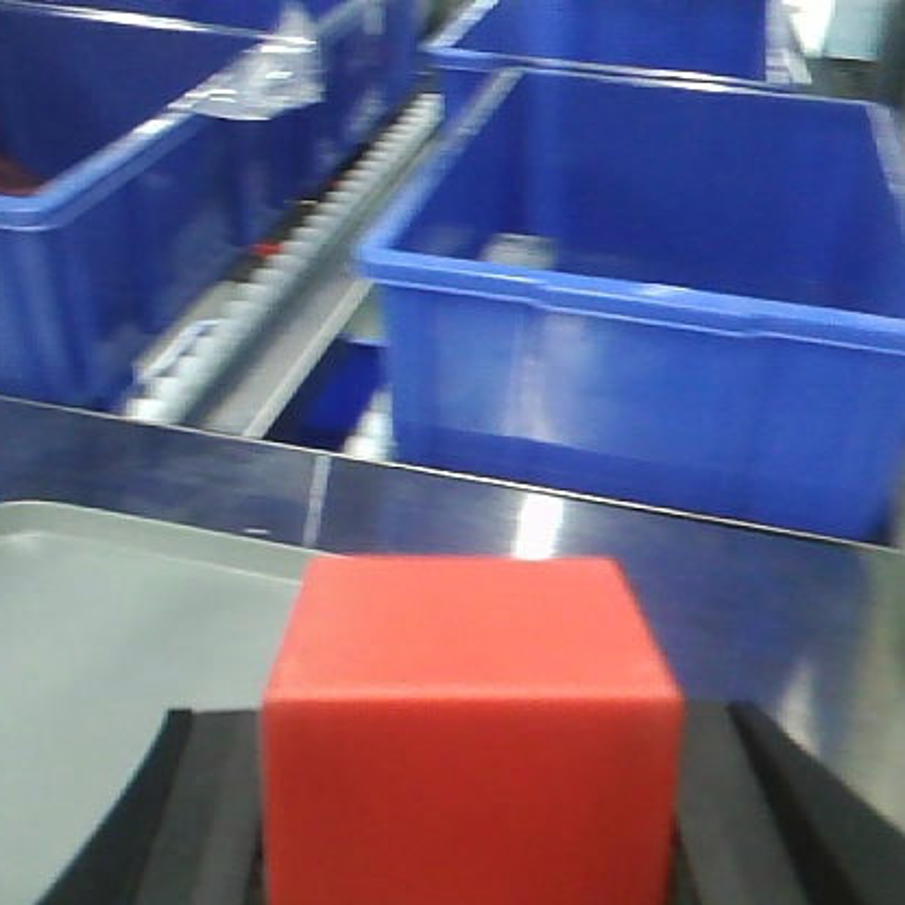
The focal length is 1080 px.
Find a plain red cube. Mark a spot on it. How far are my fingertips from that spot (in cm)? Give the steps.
Where the fingertips would meet: at (455, 754), depth: about 12.0 cm
Plain red cube: at (474, 714), depth: about 8.0 cm
Ahead = object depth - fingertip depth = 8.0 - 12.0 = -4.0 cm
Right of the fingertips: about 0.1 cm
Down from the fingertips: about -1.3 cm
Total distance = sqrt(ahead^2 + right^2 + down^2) = sqrt((-4.0)^2 + 0.1^2 + (-1.3)^2) = 4.2 cm
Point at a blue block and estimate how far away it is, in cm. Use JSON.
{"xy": [683, 295], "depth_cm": 61.9}
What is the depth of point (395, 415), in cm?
71.9
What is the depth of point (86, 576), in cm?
54.9
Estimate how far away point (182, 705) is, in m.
0.490
